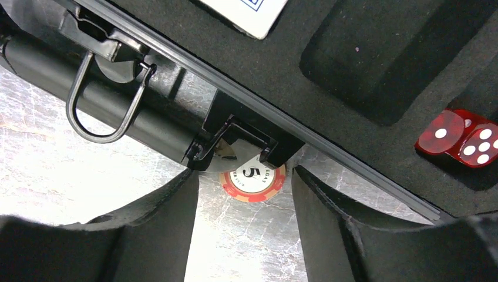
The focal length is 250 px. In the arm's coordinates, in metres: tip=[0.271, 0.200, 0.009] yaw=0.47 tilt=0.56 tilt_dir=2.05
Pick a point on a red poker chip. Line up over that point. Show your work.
Red poker chip: at (253, 183)
Where the gripper would land: (245, 170)
Error right in the image ≈ 0.004 m
Error up in the image ≈ -0.009 m
Image right, in the arm's axes = (cos(yaw), sin(yaw)) = (cos(0.47), sin(0.47)) = (0.892, 0.453)
Image up, in the arm's axes = (-sin(yaw), cos(yaw)) = (-0.453, 0.892)
Move = error right × image right + error up × image up = 0.004 × (0.892, 0.453) + (-0.009) × (-0.453, 0.892) = (0.008, -0.006) m
Goal = tip + move = (0.271, 0.200) + (0.008, -0.006) = (0.279, 0.194) m
Length of the move = √(0.008² + (-0.006)²) = 0.010 m
Lined up already (within 0.02 m)? 0.010 < 0.02, so yes
